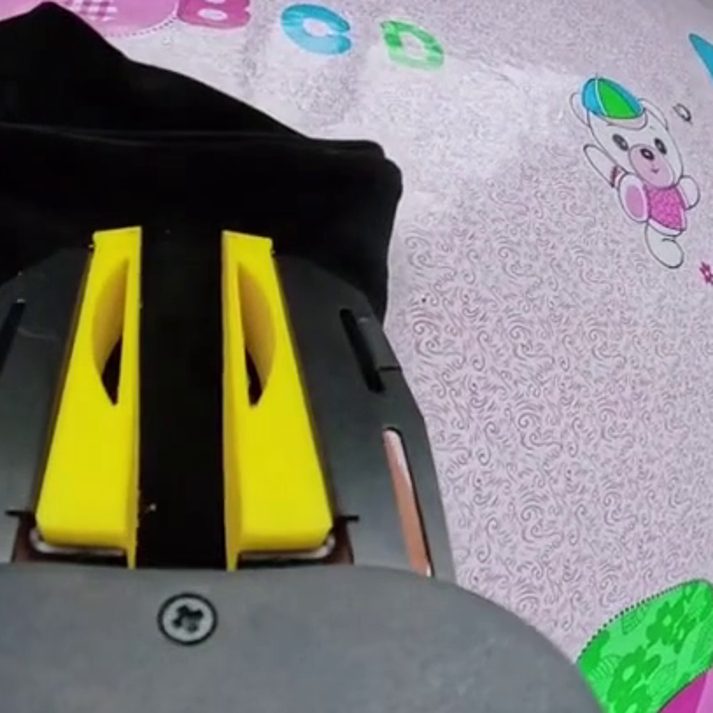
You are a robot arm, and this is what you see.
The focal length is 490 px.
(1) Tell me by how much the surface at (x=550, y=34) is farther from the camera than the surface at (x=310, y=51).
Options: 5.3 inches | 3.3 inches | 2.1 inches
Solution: 3.3 inches
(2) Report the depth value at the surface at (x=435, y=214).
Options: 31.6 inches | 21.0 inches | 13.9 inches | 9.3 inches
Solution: 9.3 inches
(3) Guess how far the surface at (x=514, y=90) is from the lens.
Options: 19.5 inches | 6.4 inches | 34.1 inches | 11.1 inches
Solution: 11.1 inches
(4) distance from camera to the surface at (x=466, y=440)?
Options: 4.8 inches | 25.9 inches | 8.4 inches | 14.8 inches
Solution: 8.4 inches
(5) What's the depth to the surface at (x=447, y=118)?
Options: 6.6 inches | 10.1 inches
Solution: 10.1 inches
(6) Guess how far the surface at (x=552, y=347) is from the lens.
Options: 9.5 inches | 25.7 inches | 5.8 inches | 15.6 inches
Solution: 9.5 inches
